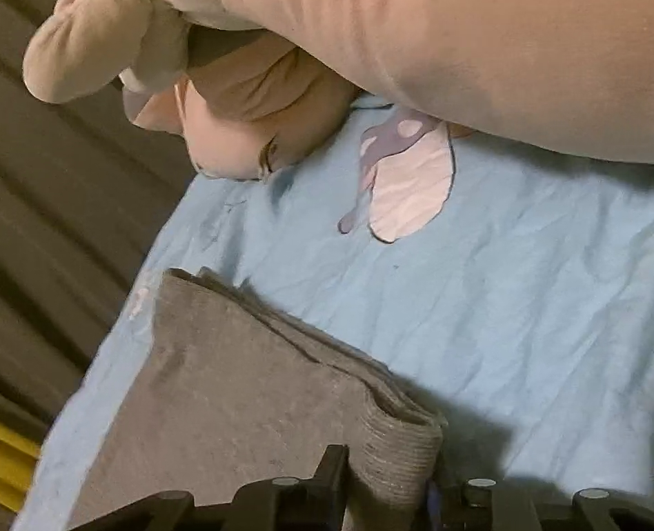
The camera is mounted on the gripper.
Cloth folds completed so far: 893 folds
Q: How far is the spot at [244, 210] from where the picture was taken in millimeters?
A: 415 millimetres
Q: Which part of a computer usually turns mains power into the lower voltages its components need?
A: The power supply unit
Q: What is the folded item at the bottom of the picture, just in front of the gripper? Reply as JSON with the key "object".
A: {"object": "folded grey-brown cloth"}
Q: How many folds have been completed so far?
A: So far, 893 folds have been completed.
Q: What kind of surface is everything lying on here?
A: A light blue bed sheet
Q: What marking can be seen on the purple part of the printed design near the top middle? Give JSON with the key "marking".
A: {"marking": "pale spots"}
